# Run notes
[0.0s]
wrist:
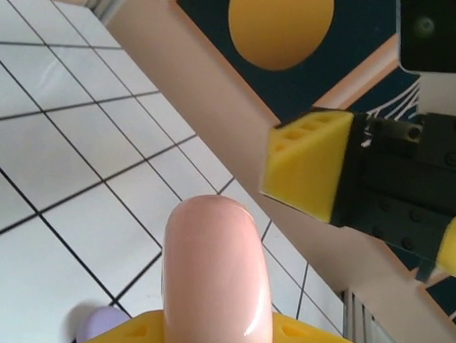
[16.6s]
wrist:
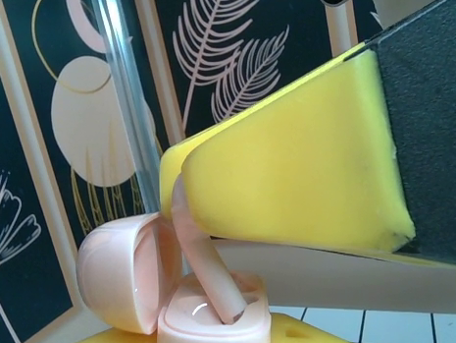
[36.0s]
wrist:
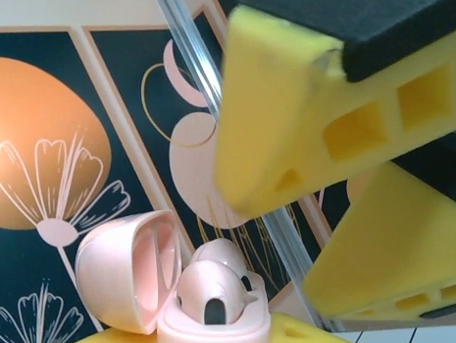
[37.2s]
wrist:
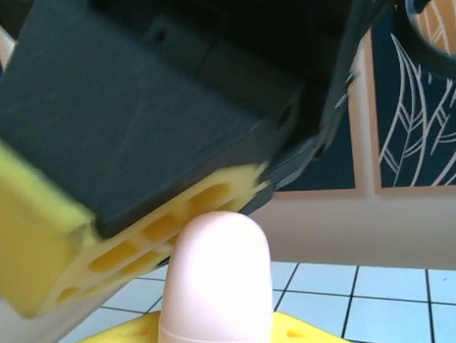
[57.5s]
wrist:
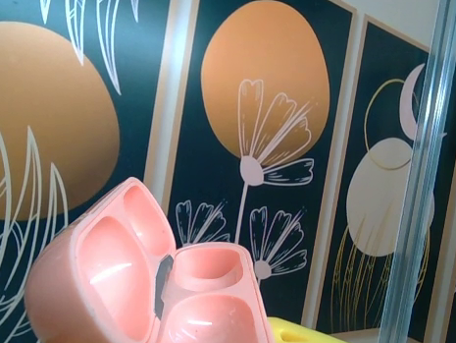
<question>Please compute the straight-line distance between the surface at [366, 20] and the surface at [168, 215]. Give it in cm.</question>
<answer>52.8</answer>
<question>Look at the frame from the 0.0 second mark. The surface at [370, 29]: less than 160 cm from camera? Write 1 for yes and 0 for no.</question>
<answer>1</answer>
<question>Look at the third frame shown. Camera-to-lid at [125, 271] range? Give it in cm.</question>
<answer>6.4</answer>
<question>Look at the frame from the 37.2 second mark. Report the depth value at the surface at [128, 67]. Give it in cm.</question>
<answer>7.5</answer>
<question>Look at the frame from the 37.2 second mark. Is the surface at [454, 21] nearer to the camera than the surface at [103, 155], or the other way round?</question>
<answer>surface at [103, 155]</answer>
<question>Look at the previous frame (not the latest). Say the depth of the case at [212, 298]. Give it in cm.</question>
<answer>6.3</answer>
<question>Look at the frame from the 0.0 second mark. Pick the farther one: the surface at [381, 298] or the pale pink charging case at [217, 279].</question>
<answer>surface at [381, 298]</answer>
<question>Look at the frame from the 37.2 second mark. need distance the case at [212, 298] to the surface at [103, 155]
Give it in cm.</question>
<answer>3.2</answer>
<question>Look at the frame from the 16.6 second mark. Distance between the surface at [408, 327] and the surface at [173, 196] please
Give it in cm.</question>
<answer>63.0</answer>
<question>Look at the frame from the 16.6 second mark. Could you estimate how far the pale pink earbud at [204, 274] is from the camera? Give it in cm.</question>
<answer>7.3</answer>
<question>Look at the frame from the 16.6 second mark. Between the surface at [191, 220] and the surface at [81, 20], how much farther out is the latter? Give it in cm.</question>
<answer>66.3</answer>
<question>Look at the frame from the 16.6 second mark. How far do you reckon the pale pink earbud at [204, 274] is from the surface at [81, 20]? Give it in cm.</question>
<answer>78.1</answer>
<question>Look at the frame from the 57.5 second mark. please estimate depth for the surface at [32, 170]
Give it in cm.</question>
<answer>45.2</answer>
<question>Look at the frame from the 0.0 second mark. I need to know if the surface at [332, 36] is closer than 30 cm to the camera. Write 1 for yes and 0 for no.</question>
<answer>0</answer>
